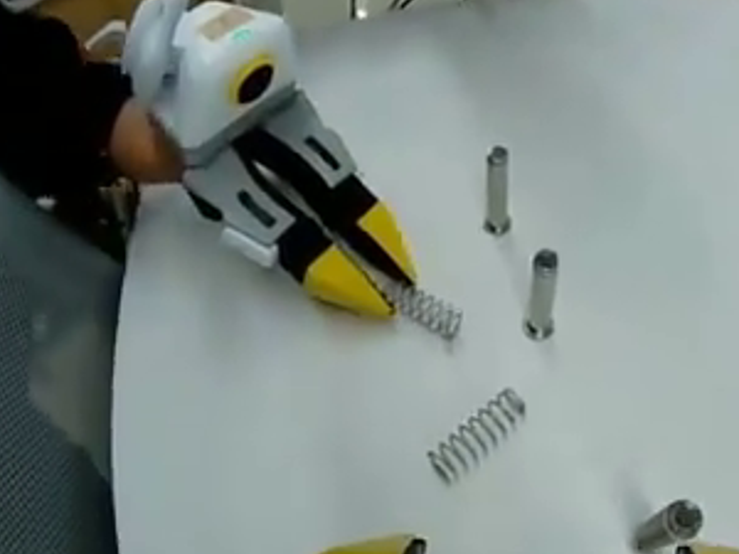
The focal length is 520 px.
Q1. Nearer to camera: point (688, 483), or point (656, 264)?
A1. point (688, 483)

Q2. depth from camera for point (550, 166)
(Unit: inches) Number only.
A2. 13.2

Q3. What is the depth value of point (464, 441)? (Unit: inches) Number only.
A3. 9.2

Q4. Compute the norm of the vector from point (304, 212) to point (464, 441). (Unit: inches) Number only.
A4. 5.5

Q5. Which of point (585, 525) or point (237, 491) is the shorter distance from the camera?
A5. point (585, 525)

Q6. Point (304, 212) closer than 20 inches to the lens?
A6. Yep.

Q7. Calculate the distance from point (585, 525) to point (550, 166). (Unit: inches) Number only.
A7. 9.3

